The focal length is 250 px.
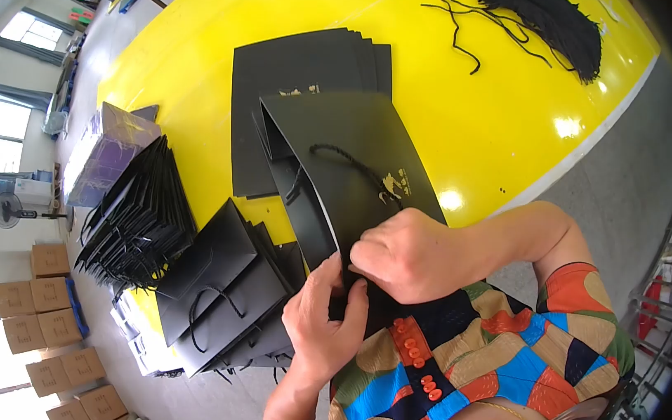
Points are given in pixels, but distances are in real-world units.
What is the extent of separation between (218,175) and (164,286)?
0.272 m

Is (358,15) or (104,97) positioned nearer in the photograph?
(358,15)

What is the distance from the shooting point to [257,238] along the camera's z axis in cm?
40.1

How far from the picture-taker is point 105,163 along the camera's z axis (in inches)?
14.25

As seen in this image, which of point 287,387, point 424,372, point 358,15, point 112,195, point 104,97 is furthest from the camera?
point 104,97

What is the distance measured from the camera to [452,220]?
0.354 meters

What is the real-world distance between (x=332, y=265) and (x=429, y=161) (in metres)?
0.244

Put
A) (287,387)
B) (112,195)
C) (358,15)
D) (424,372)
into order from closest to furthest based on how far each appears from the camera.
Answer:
1. (424,372)
2. (287,387)
3. (112,195)
4. (358,15)

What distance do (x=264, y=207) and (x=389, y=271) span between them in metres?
0.297

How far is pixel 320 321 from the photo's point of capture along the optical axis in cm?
18.7

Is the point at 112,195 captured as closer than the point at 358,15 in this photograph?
Yes

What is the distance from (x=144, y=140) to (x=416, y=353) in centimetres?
62.1

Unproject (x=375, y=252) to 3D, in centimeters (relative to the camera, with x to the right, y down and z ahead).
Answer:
(3.0, 3.2, 19.1)

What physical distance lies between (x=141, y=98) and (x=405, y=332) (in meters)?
0.863

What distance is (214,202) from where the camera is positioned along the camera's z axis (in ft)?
1.456

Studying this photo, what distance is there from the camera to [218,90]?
1.481 ft

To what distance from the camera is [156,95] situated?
0.515 meters

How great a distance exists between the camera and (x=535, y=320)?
0.591ft

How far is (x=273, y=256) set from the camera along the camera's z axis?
1.265 ft

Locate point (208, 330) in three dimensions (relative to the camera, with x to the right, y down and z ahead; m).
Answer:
(-0.211, 0.202, 0.350)

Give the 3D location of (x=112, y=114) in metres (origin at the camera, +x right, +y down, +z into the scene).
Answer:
(-0.445, -0.203, 0.334)

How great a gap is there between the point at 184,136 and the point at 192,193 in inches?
5.39
